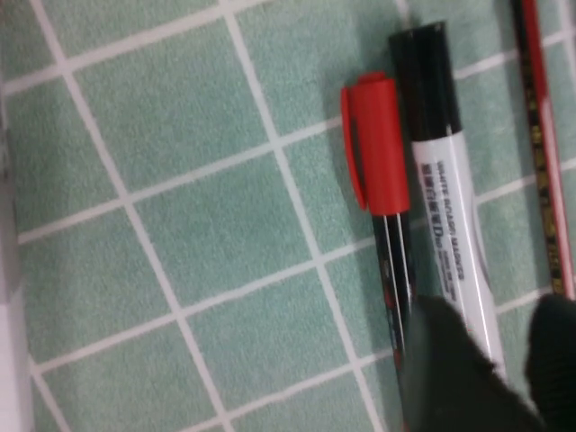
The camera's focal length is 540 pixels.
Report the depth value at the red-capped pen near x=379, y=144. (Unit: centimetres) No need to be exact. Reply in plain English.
I'd estimate 16 centimeters.
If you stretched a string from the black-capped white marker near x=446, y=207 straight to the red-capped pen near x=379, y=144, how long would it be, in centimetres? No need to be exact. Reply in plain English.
They're about 3 centimeters apart.
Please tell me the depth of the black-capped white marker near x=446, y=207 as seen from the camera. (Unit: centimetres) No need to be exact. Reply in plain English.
The black-capped white marker near x=446, y=207 sits about 16 centimeters away.
